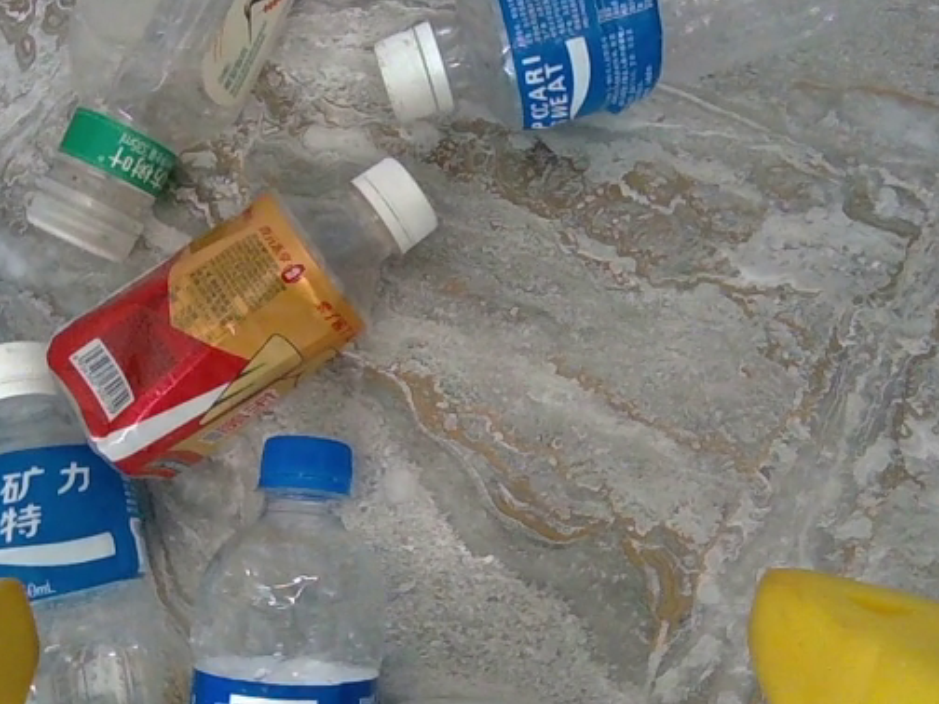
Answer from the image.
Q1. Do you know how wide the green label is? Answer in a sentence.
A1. I'd say 1.8 centimetres.

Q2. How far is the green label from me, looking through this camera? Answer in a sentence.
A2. Its depth is about 26.4 centimetres.

